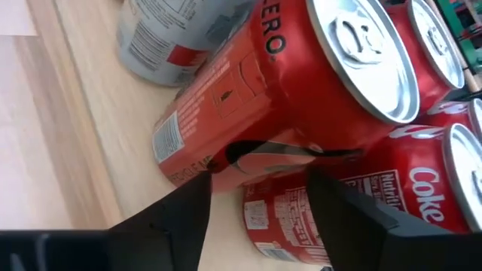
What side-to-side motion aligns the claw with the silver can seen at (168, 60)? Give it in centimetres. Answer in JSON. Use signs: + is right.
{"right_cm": -5.0}
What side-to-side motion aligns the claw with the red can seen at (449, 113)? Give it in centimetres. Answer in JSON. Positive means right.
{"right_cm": 10.6}
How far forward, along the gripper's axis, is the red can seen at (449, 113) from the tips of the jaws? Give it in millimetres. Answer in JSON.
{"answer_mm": 35}
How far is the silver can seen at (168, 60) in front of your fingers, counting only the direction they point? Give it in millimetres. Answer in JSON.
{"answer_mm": 48}
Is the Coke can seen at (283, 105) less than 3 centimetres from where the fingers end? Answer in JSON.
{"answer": false}
